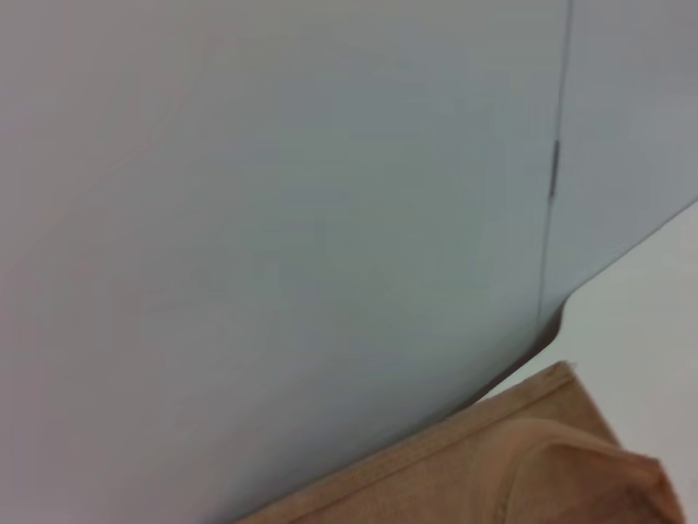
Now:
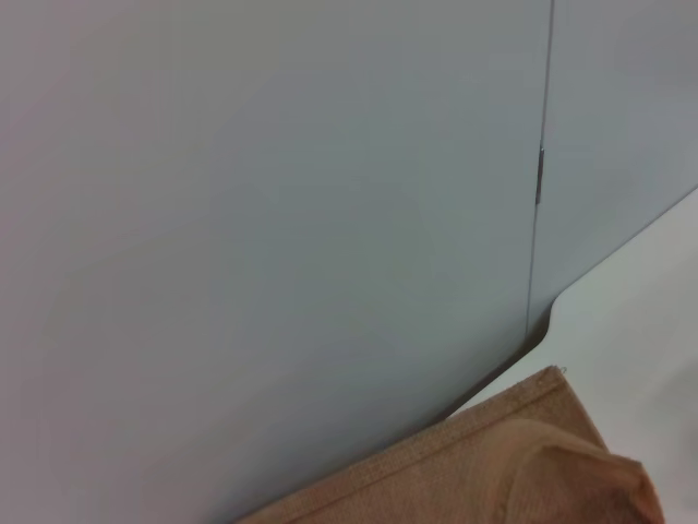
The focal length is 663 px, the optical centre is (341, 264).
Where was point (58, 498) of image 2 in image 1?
[58, 489]
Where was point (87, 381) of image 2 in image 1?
[87, 370]
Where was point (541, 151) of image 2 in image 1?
[556, 140]
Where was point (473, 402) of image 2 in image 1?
[483, 399]
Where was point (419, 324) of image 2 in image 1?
[427, 320]
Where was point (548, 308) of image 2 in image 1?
[560, 306]
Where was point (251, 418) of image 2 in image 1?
[255, 412]
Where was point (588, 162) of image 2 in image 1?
[601, 155]
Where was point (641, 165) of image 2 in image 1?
[656, 160]
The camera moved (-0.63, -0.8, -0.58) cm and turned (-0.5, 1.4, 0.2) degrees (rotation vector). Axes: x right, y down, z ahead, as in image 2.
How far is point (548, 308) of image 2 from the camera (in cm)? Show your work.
Match in image 1: (560, 306)
Lens distortion: small
Without the rotation = (560, 306) rotated by (0.5, -1.4, -0.2) degrees = (542, 299)
Disparity in y = 299 - 308 = -9 px, too small to triangulate
Depth ~ 58.0 cm
